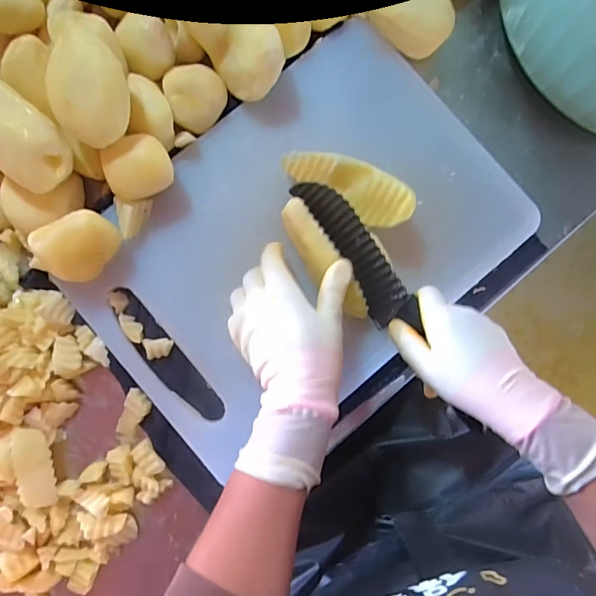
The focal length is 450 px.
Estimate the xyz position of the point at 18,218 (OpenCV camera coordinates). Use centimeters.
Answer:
(-23.9, -6.8, 38.9)

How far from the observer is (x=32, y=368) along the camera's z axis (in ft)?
1.28

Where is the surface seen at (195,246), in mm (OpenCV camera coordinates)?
(-96, -48, 425)

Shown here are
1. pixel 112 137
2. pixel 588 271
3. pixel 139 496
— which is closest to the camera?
pixel 112 137

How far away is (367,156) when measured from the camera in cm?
43.0

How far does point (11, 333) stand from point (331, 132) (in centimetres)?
33.7

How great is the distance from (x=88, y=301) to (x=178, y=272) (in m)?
0.08

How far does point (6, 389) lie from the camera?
1.282 feet

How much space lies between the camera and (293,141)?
0.43 metres

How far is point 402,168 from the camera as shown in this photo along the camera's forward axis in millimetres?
429

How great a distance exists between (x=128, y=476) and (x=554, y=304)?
75.0 cm

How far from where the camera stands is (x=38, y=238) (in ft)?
1.20

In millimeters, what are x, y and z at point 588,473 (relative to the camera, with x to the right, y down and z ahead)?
(192, 115, 299)

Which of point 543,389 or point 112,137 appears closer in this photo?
point 543,389

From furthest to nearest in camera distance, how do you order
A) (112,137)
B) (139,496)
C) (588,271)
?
(588,271), (139,496), (112,137)

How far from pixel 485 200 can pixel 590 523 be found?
27.5 centimetres

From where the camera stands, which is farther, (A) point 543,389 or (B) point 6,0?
(B) point 6,0

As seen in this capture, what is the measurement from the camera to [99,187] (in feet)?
1.38

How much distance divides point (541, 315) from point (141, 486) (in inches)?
28.61

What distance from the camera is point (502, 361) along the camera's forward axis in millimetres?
332

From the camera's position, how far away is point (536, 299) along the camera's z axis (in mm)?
821

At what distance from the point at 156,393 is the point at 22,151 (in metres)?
0.23
